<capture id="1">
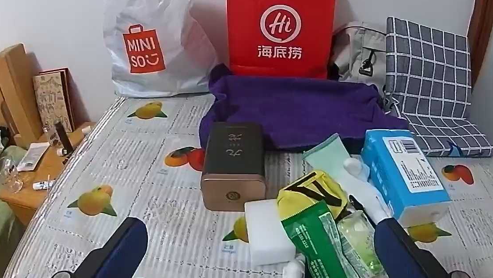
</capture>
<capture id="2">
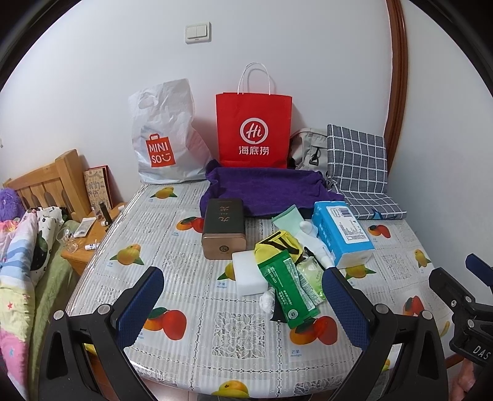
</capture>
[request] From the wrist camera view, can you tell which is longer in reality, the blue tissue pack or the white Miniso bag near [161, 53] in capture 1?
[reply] the white Miniso bag
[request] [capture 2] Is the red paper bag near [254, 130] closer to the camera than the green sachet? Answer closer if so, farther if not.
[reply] farther
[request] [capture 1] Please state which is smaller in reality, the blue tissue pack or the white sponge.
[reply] the white sponge
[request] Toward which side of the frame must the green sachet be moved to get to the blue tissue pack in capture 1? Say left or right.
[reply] right
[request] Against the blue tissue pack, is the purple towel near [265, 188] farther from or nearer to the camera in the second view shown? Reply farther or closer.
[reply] farther
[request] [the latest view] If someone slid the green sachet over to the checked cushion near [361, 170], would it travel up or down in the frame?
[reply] up
